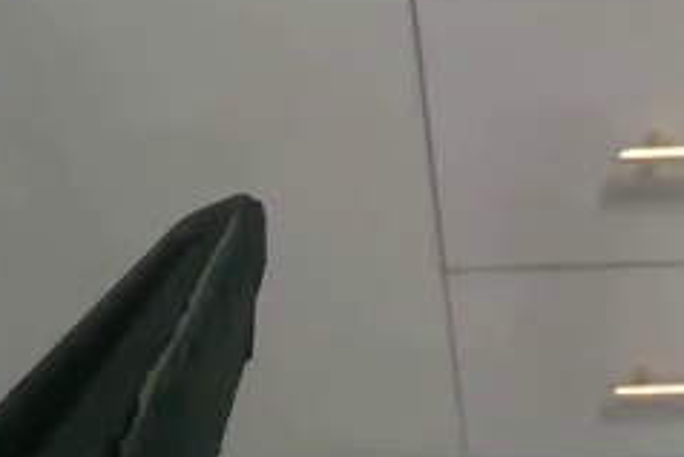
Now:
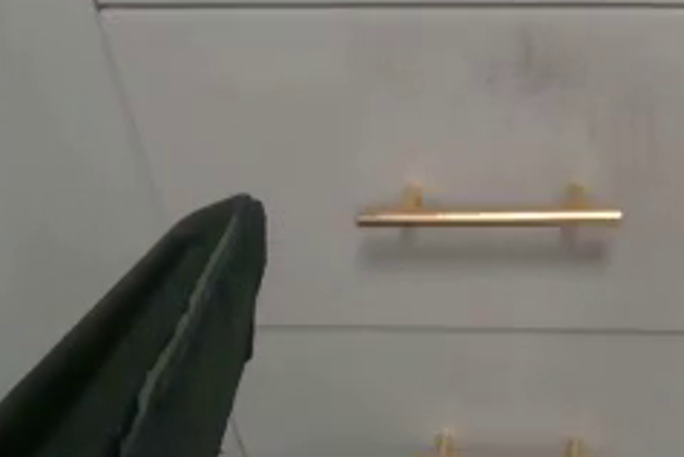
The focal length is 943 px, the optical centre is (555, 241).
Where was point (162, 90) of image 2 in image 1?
[457, 54]
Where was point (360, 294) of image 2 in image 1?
[592, 234]
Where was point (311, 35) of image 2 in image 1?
[593, 1]
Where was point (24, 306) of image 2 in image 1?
[286, 262]
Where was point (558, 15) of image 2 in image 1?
out of view
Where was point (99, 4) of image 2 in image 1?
out of view
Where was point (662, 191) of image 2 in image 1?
out of view
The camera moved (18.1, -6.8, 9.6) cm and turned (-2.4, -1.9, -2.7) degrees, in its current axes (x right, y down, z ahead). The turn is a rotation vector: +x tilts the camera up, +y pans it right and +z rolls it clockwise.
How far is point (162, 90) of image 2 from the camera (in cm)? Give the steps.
Same point in image 1: (457, 54)
Lens distortion: small
Corrected for the turn = (457, 54) rotated by (2.4, 1.9, 2.7) degrees = (498, 9)
Disparity in x = 498 - 162 = 336 px
Pixels from centre = 498 - 555 = -57 px
Depth = (focal length * move right - pixels from centre * move ahead) / disparity = (943 * 18.1 - (-57) * 9.6) / 336 = (17068.3 - (-547.2)) / 336 = 17615.5 / 336 = 52.4 cm
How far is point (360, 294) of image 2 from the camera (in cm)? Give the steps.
Same point in image 1: (592, 234)
Lens distortion: small
Corrected for the turn = (592, 234) rotated by (2.4, 1.9, 2.7) degrees = (625, 197)
Disparity in x = 625 - 360 = 265 px
Pixels from centre = 625 - 555 = 70 px
Depth = (focal length * move right - pixels from centre * move ahead) / disparity = (943 * 18.1 - 70 * 9.6) / 265 = (17068.3 - 672) / 265 = 16396.3 / 265 = 61.9 cm
